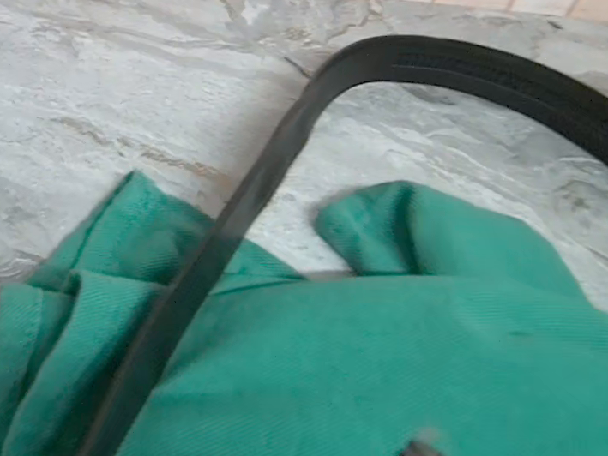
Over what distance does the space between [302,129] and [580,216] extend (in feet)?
0.536

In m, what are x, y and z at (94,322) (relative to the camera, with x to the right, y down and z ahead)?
(-0.069, 0.031, 0.188)

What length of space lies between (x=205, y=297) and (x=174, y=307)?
0.027 metres

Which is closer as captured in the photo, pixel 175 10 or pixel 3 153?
pixel 3 153

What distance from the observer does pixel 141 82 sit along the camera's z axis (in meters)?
0.324

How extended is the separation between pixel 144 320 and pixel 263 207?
10.2 cm

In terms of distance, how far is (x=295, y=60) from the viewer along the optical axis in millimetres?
397

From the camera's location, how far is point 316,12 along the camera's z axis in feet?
1.499

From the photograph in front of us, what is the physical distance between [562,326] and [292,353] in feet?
0.368

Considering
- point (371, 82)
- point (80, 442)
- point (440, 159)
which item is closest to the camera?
point (80, 442)

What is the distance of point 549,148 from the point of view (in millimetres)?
428

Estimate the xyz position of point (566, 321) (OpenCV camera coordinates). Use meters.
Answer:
(0.095, 0.031, 0.277)

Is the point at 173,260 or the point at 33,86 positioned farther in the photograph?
the point at 33,86

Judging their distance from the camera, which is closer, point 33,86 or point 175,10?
point 33,86

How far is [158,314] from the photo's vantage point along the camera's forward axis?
0.194 metres

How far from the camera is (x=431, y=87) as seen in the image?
16.96 inches

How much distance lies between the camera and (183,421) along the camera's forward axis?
0.200 m

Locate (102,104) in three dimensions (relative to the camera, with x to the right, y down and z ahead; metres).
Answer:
(-0.108, -0.062, 0.299)

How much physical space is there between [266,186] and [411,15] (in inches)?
11.12

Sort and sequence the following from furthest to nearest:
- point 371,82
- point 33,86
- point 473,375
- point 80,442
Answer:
point 371,82 → point 33,86 → point 473,375 → point 80,442

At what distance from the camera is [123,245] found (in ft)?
0.789

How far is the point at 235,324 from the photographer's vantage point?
22.7 cm
